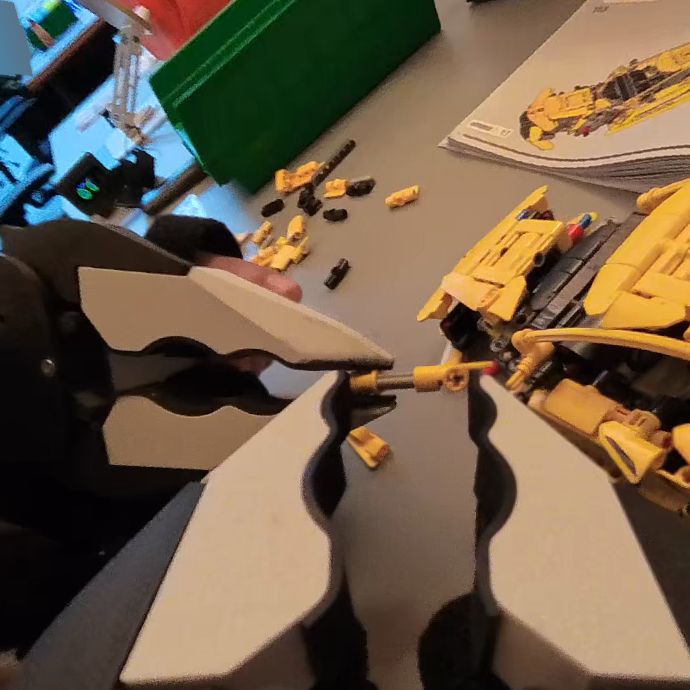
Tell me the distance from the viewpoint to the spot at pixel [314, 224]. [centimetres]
47.1 cm
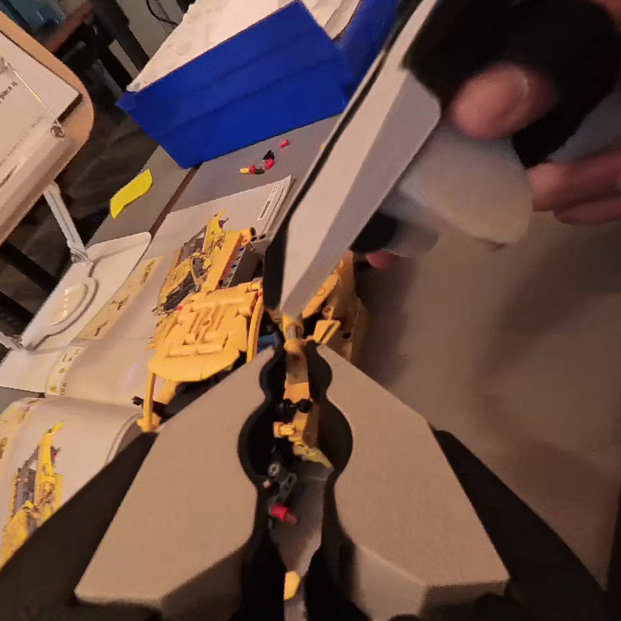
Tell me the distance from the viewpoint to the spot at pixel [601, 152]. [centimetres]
15.8 cm
